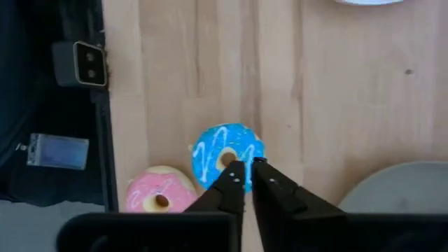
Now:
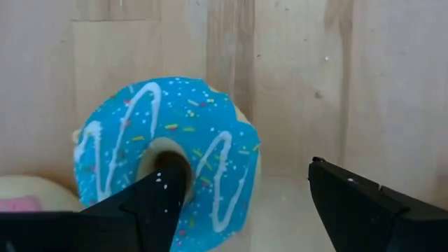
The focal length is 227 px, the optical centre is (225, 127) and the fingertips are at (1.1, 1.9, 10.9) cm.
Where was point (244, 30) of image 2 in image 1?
[256, 100]
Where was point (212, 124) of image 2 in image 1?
[246, 141]
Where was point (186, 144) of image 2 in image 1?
[237, 149]
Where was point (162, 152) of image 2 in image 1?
[226, 153]
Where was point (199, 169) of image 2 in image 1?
[241, 158]
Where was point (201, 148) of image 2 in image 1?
[243, 150]
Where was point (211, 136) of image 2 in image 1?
[246, 146]
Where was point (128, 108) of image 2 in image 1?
[215, 137]
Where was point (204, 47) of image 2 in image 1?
[239, 107]
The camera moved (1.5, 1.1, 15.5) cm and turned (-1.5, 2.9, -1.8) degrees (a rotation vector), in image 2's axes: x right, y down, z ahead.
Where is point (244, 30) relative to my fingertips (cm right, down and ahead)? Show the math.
Match in image 1: (256, 100)
Lens distortion: small
With the camera's turn undone = (256, 100) rotated by (1.5, -2.9, 1.8) degrees = (245, 95)
Parallax in y = 95 − 30 = 65 px
Pixels from centre = 95 − 127 = -32 px
Depth = (focal length × move down − pixels from centre × move ahead) / parallax = (227 × 1.1 − (-32) × 15.5) / 65 = (249.7 − (-496)) / 65 = 745.7 / 65 = 11.5 cm
Right of the camera = (x − centre x) × depth / focal length = (244 − 225) × 11.5 / 227 = 1.0 cm
Down from the camera = (y − centre y) × depth / focal length = (30 − 127) × 11.5 / 227 = -4.9 cm
Offset = (right, down, depth) − fingertips = (1.0, -4.9, 11.5) − (1.1, 1.9, 10.9) = (-0.1, -6.8, 0.6) cm
Between the fingers? no
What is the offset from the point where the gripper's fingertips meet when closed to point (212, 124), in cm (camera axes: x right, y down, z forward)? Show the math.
Match in image 1: (246, 141)
Lens distortion: small
With the camera's turn undone = (246, 141) rotated by (1.5, -2.9, 1.8) degrees = (234, 135)
Parallax in x = 234 − 212 = 22 px
Pixels from centre = 234 − 225 = 9 px
Depth = (focal length × move right − pixels from centre × move ahead) / parallax = (227 × 1.5 − 9 × 15.5) / 22 = (340.5 − 139.5) / 22 = 201 / 22 = 9.1 cm
Right of the camera = (x − centre x) × depth / focal length = (212 − 225) × 9.1 / 227 = -0.5 cm
Down from the camera = (y − centre y) × depth / focal length = (124 − 127) × 9.1 / 227 = -0.1 cm
Offset = (right, down, depth) − fingertips = (-0.5, -0.1, 9.1) − (1.1, 1.9, 10.9) = (-1.6, -2.0, -1.8) cm
Between the fingers? no
